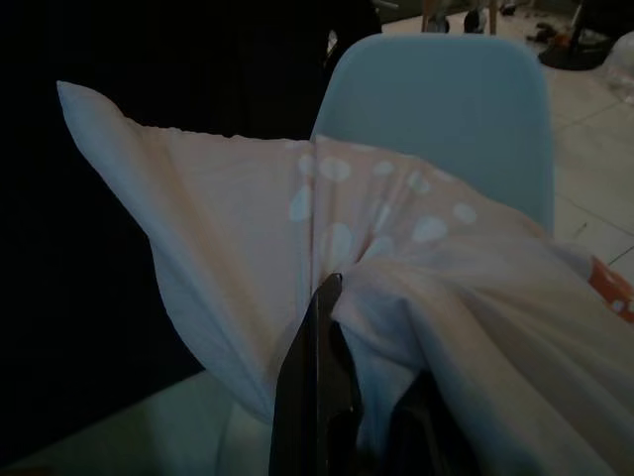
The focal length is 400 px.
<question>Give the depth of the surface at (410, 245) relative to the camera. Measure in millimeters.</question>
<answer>130 millimeters</answer>
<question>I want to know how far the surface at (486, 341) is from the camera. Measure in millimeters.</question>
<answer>73 millimeters</answer>
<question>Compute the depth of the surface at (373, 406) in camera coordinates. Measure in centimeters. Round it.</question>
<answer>7 centimeters</answer>
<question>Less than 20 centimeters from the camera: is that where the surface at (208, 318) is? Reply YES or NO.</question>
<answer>YES</answer>
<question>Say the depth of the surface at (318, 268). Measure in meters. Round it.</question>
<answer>0.12 meters</answer>
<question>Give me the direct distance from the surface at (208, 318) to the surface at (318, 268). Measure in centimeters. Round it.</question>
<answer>3 centimeters</answer>
